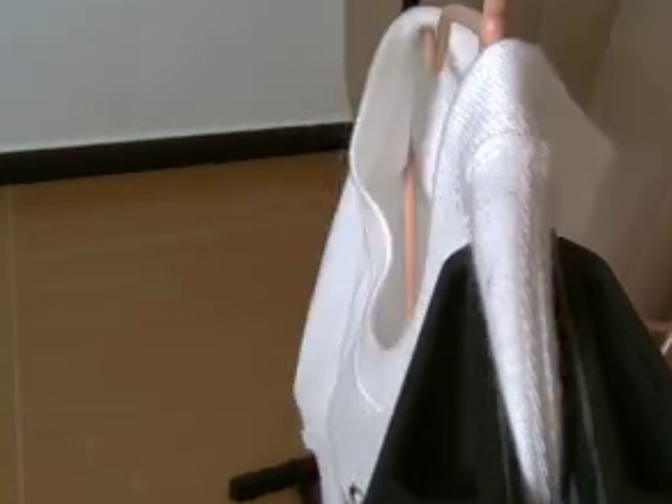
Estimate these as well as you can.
The photo places the spot at (x=279, y=81) at a depth of two hundred four centimetres.
The spot at (x=226, y=316) lies at roughly one hundred seventy-two centimetres from the camera.
The distance separating the spot at (x=258, y=74) and the spot at (x=279, y=81) is roughly seven centimetres.
The camera is separated from the spot at (x=70, y=367) by one hundred fifty-seven centimetres.
The range from the camera to the spot at (x=143, y=157) is two hundred one centimetres.
The spot at (x=189, y=233) sits one hundred ninety-one centimetres from the camera.
